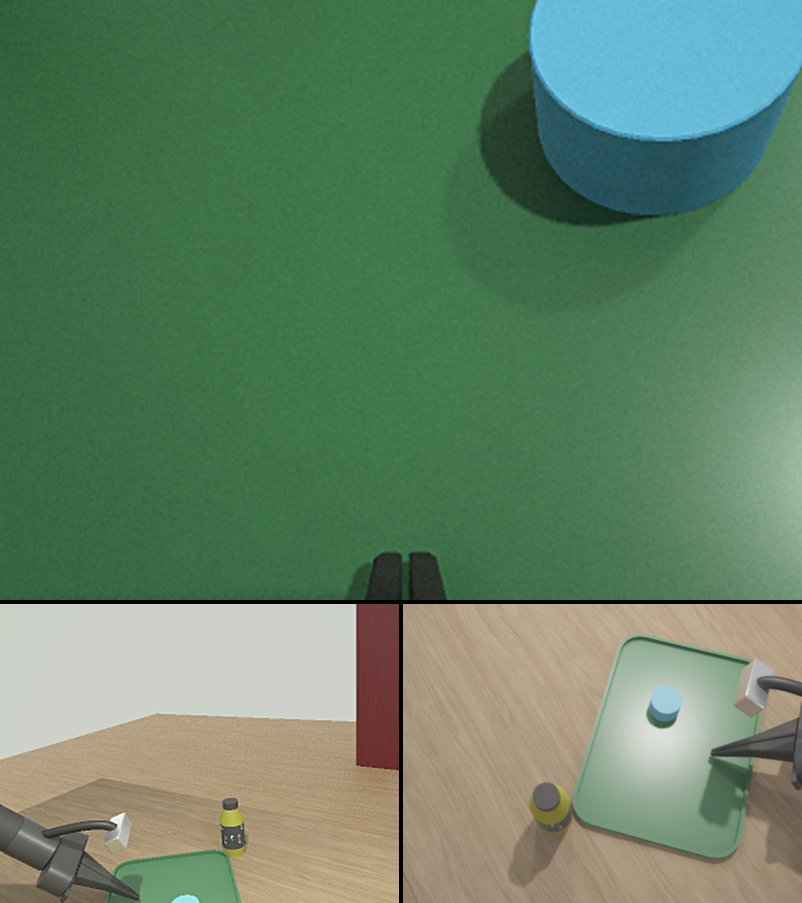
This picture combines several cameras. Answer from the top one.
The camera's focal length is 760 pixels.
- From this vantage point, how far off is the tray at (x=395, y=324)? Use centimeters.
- 14.2 cm
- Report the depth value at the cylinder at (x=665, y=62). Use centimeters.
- 11.7 cm
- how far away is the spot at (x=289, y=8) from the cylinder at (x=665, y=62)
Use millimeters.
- 92 mm
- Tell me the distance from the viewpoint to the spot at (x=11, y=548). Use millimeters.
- 144 mm
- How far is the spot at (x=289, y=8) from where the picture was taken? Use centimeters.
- 17.4 cm
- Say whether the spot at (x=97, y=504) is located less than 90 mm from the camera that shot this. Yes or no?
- no
